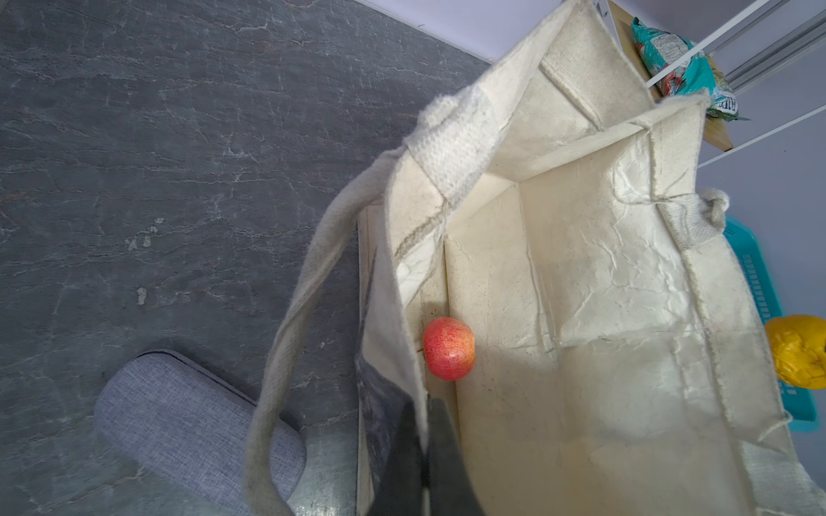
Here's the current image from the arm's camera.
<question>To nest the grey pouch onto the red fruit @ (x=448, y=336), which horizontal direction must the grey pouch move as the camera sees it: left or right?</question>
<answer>Right.</answer>
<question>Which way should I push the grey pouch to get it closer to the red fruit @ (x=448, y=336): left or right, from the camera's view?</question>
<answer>Right.</answer>
